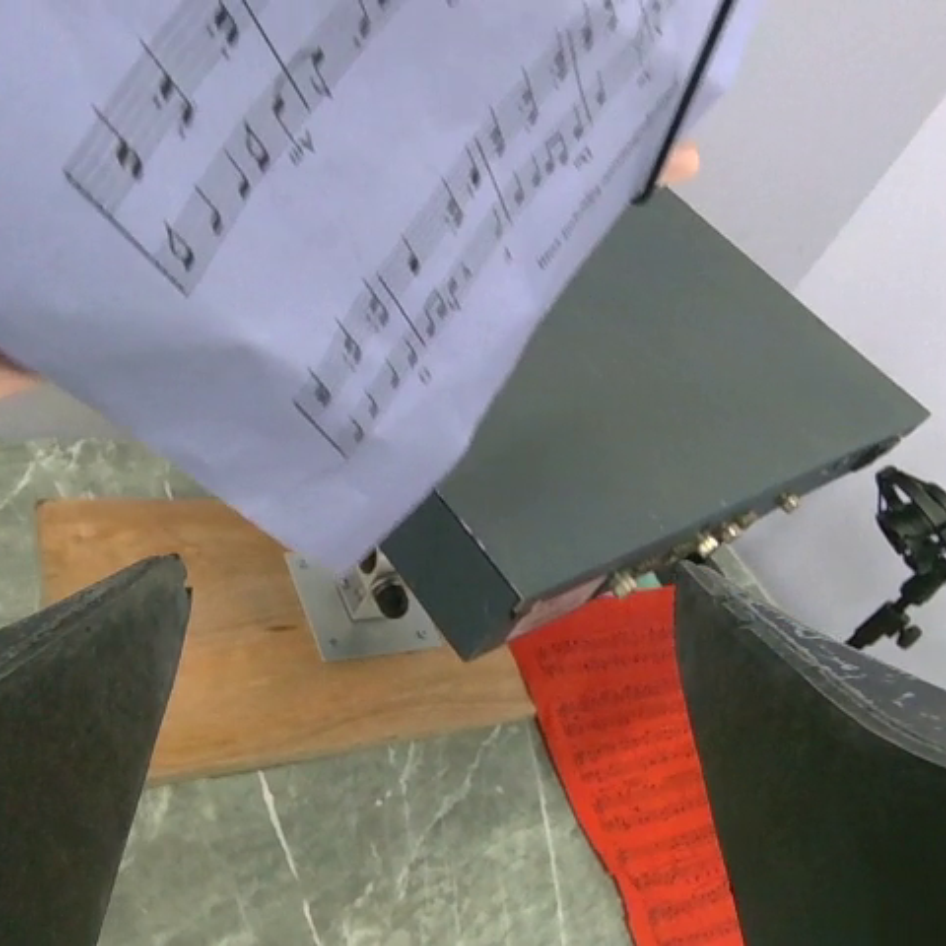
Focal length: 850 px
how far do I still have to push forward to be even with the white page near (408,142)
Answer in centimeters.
4.2 cm
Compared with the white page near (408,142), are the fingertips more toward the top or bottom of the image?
Bottom
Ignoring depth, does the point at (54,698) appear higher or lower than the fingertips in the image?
Lower
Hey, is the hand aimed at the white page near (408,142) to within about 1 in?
No
